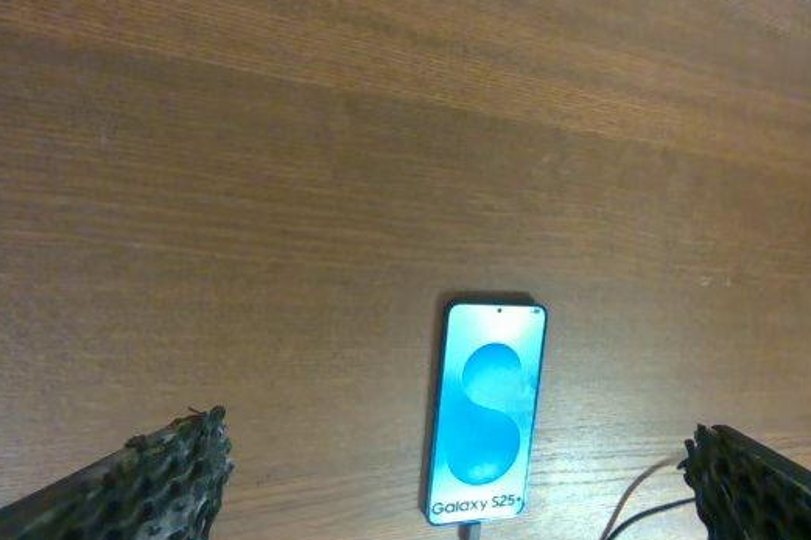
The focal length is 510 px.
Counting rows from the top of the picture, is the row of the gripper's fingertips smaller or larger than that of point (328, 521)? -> smaller
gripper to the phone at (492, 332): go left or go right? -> right
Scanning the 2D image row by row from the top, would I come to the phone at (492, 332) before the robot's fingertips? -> yes
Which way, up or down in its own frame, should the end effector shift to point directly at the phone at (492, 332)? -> down
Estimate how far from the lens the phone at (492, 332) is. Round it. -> roughly 0.34 m
